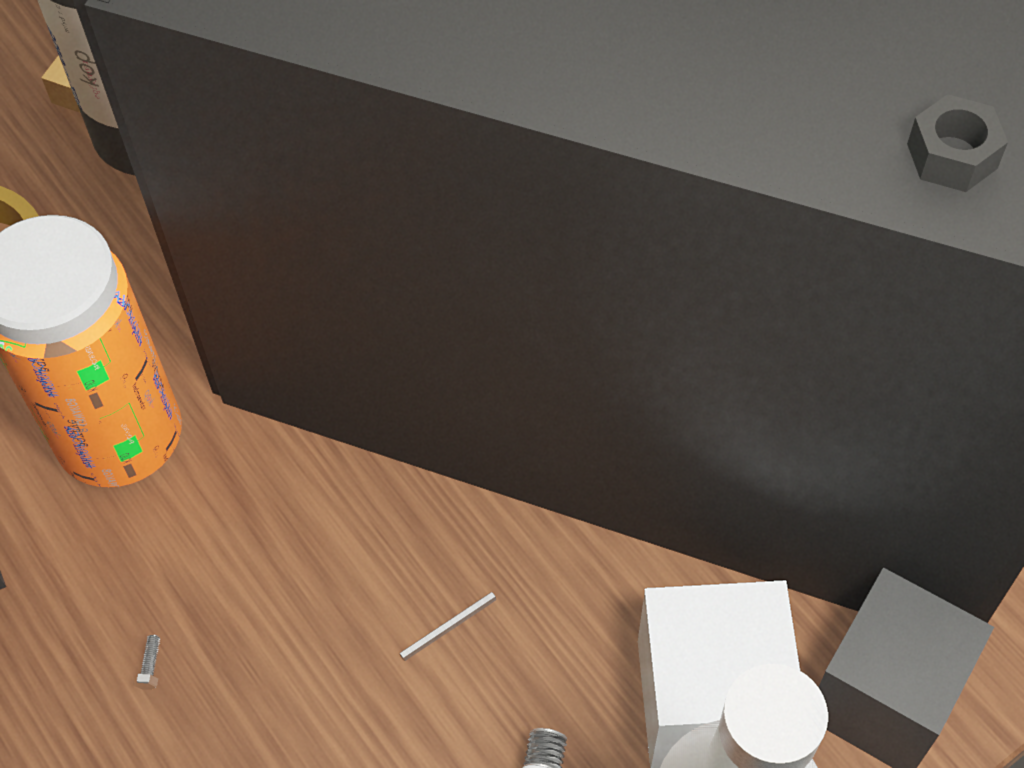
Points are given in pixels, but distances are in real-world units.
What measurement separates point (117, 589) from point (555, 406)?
23.2 cm

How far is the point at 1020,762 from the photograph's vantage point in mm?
1424

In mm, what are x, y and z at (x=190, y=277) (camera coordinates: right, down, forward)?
(-141, -47, 685)

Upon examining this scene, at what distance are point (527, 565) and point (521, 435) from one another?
0.074 meters

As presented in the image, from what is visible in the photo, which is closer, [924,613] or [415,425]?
[924,613]

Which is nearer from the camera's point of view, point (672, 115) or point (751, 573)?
point (672, 115)

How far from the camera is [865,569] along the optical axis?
0.684m

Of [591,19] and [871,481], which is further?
[871,481]

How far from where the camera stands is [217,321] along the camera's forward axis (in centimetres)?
71.1

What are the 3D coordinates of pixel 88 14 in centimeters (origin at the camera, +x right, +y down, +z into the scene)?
(-14.9, -13.0, 55.0)

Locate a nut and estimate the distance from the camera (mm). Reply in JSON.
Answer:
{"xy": [964, 127], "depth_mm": 504}

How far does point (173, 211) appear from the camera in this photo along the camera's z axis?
0.643m

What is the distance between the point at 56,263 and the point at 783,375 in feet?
0.996

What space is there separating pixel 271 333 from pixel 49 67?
10.83 inches

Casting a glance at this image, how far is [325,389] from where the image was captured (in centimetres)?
72.9

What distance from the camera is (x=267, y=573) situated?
73.5 centimetres

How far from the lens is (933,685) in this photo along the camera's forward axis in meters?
0.641

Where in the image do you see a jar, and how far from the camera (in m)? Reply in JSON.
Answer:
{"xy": [83, 353], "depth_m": 0.657}

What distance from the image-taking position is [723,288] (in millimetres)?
549
